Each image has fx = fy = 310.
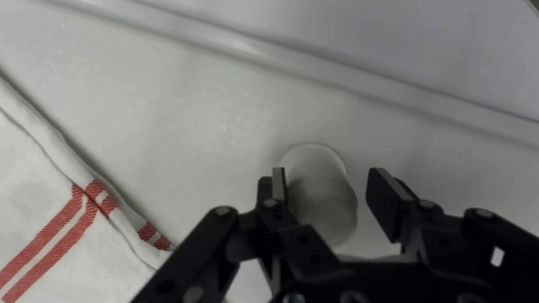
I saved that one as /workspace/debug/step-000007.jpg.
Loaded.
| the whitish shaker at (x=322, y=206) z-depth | 14.3 cm |
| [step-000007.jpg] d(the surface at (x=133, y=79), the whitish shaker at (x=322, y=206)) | 14.8 cm |
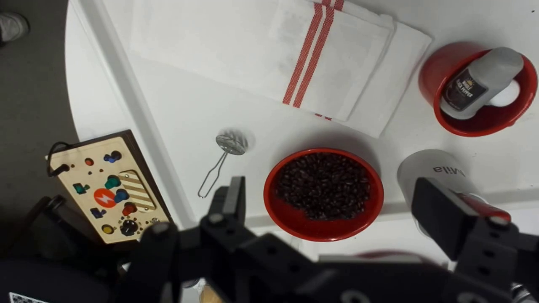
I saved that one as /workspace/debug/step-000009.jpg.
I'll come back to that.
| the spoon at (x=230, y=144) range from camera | 46.1 cm |
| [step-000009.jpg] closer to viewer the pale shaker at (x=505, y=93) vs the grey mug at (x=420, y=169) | The pale shaker |
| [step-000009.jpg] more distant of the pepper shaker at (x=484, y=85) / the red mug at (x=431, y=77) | The red mug |
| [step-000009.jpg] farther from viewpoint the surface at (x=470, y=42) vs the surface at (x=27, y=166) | The surface at (x=27, y=166) |
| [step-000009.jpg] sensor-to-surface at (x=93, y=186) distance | 50.8 cm |
